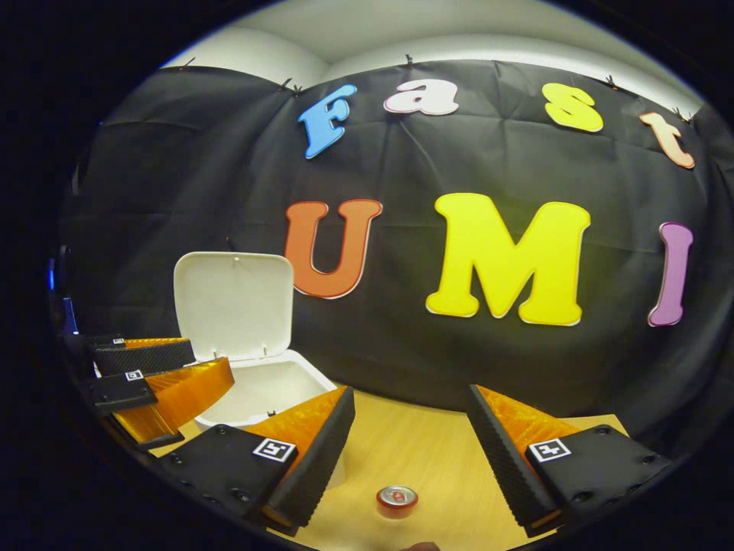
**Question:** Could you check which is nearer to the camera, the spot at pixel <353, 132> or the bin near <267, 390>?
**Answer:** the bin near <267, 390>

**Question:** dist the bin near <267, 390> to the spot at pixel <348, 145>, in inches?
**Answer:** ~29.1 inches

**Question:** how far is the spot at pixel <295, 110> from the spot at pixel <353, 132> in real life
Answer in inches.
**Answer:** ~16.7 inches

